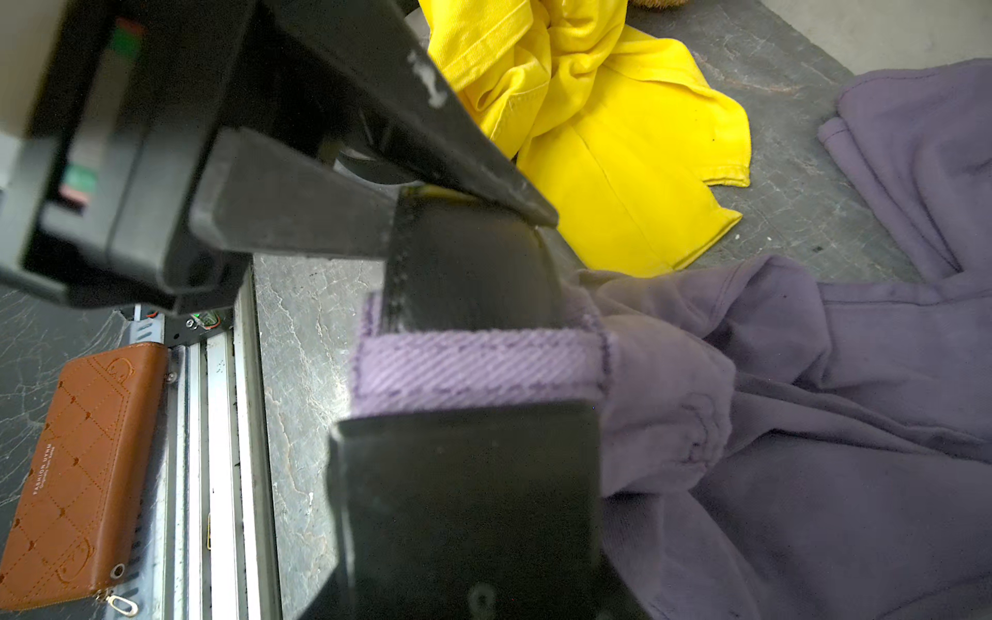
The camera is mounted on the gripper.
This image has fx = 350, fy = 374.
(1) Advance the TCP 0.22 metres along its approach direction: would it remain short of the brown wallet? Return JSON.
Solution: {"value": false}
(2) As the gripper's camera sees it, which way, up or down, to aim at the brown wallet? Return JSON.
Solution: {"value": "down"}
(3) what's the side-to-side gap from the fingers to the brown wallet
Use m. A rough figure will do. Return JSON. Count right as positive.
Solution: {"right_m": -0.33}
